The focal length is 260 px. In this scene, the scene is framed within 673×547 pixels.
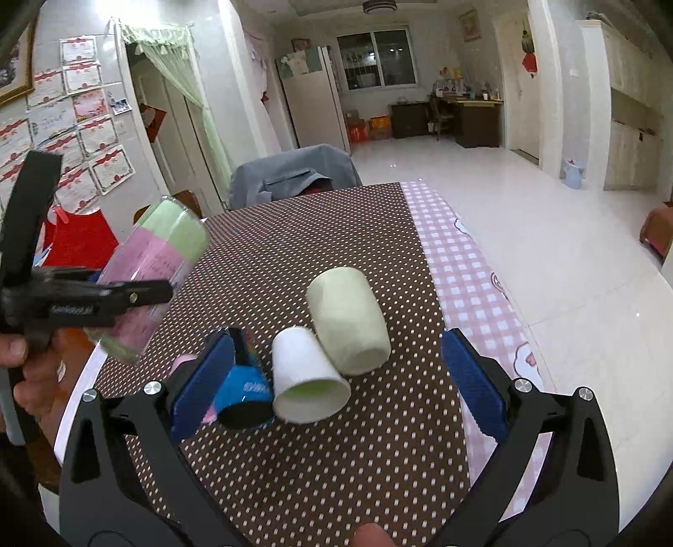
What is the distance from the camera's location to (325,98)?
10.296ft

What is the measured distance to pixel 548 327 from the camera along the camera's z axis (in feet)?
3.01

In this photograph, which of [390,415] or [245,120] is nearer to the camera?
[390,415]

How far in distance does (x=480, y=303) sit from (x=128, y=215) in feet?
5.14

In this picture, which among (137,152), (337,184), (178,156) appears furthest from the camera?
(178,156)

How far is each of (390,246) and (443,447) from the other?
0.33 metres

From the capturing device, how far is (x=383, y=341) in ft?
0.79

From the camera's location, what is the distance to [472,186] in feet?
7.19

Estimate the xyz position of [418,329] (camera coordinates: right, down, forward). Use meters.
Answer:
(0.097, 0.083, 0.296)

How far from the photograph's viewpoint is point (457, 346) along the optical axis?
3.69 inches

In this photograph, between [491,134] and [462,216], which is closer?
[462,216]

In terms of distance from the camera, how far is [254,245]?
1.788 feet

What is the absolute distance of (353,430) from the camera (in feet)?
0.71

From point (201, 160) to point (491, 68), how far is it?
4.02 meters

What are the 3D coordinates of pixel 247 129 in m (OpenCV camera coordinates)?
(-0.806, -1.169, 2.023)

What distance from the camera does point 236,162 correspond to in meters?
2.17

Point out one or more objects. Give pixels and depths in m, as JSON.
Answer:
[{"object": "pale green cup", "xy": [349, 320], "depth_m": 0.250}, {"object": "white paper cup", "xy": [305, 375], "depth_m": 0.207}, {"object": "brown dotted tablecloth", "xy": [316, 236], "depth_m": 0.522}, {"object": "blue cup", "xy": [244, 391], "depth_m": 0.210}]

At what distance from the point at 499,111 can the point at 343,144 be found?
96.51 inches
